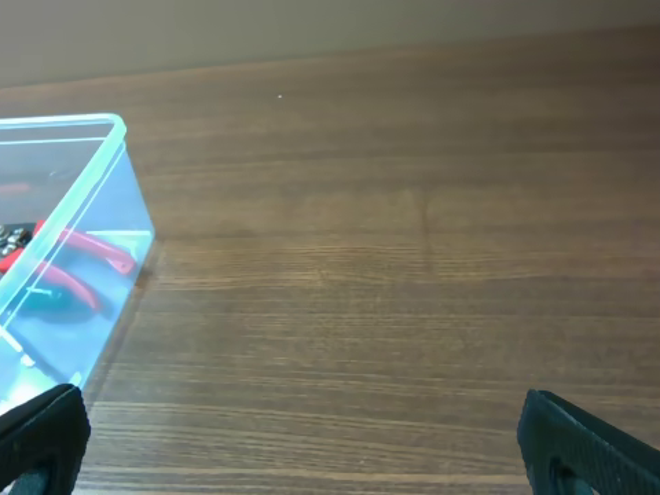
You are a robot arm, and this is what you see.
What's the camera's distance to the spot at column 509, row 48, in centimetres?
~54 centimetres
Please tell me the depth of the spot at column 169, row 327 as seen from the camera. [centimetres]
~28 centimetres
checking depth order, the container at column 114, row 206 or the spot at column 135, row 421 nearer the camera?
the spot at column 135, row 421
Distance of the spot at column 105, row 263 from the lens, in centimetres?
~28 centimetres
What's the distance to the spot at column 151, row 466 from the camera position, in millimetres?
~223 millimetres
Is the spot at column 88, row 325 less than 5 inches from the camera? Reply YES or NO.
NO
